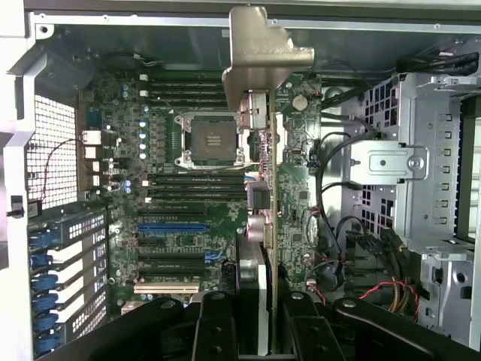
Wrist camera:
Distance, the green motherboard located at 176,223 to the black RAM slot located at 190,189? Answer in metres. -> 0.050
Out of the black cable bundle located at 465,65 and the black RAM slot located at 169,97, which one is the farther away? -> black RAM slot
